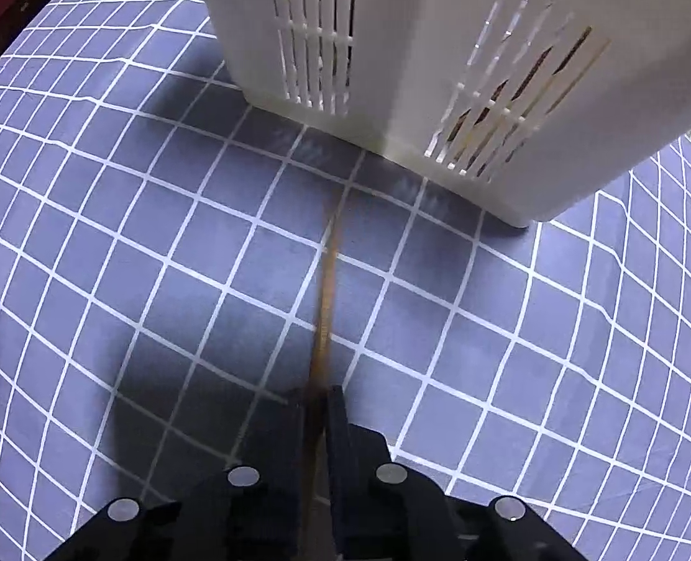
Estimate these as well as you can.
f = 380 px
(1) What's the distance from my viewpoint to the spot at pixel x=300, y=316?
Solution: Around 13.2 centimetres
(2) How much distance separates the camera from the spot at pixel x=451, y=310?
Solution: Around 13.6 centimetres
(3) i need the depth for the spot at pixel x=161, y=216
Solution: Around 13.7 centimetres
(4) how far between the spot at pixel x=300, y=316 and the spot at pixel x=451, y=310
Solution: Around 5.4 centimetres
